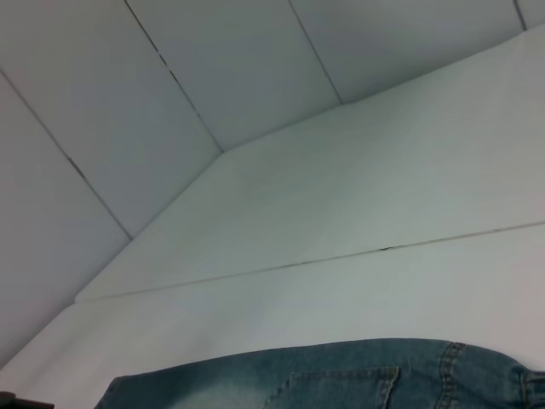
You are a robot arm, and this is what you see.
Q: Give me the range from the camera to point [106, 274].
A: 103.8 centimetres.
Q: Based on this photo, what's the distance between the grey wall located at [129, 85] and the shorts located at [341, 375]?
A: 94.2 centimetres.
Q: Camera-to-shorts located at [341, 375] range?
A: 42.6 centimetres.
